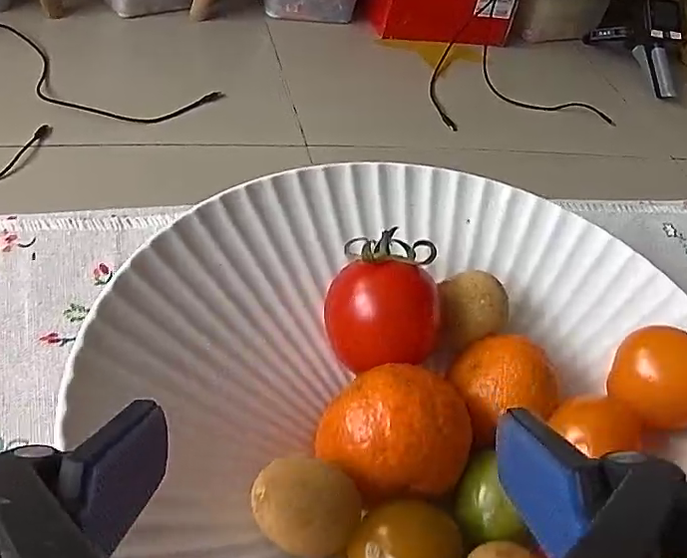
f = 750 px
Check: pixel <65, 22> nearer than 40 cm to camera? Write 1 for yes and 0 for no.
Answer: 0
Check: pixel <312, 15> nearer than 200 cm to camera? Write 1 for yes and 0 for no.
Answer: 1
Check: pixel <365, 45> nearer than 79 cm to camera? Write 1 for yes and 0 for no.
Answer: 0
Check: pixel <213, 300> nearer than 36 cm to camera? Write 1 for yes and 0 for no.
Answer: 1
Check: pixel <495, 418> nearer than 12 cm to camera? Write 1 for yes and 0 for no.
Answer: 0
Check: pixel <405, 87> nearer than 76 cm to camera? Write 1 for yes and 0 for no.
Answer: 0
